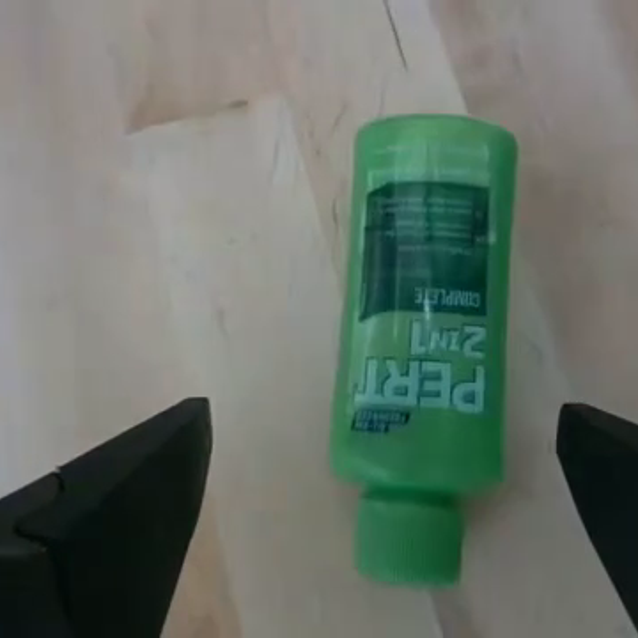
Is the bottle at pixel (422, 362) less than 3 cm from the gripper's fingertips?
Yes
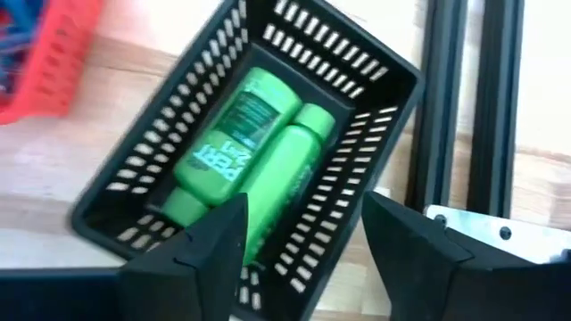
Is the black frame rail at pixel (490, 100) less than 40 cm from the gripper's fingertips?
Yes
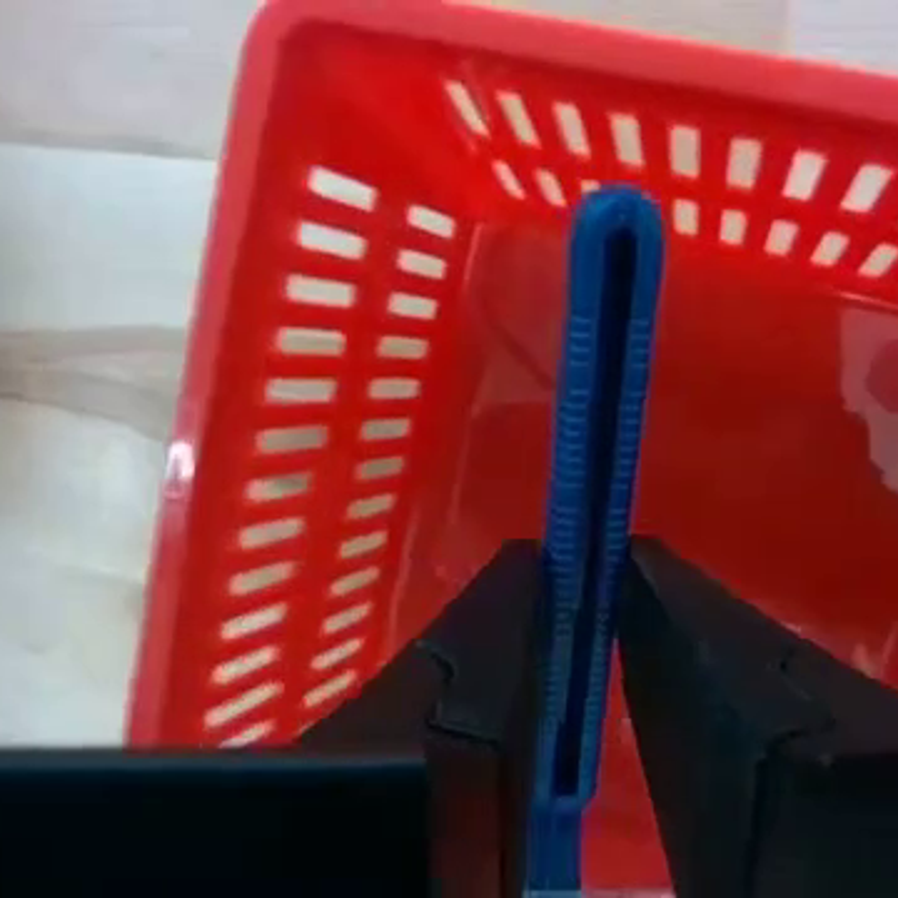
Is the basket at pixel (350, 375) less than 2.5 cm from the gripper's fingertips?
No
